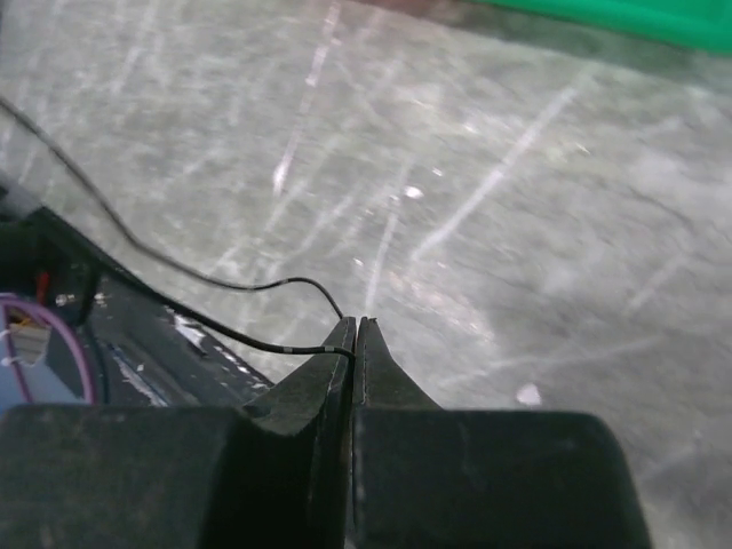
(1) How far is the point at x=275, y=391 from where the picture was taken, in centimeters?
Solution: Maybe 8.7 centimeters.
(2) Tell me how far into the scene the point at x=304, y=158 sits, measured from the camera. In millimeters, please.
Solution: The point at x=304, y=158 sits about 254 millimeters away.
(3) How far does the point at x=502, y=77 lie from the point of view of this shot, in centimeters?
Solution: Approximately 19.6 centimeters.
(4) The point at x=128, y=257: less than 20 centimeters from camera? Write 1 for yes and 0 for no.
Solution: 0
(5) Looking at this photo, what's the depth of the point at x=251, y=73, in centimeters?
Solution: Approximately 27.6 centimeters.
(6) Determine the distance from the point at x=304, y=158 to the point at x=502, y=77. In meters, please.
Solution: Somewhere around 0.114 meters.
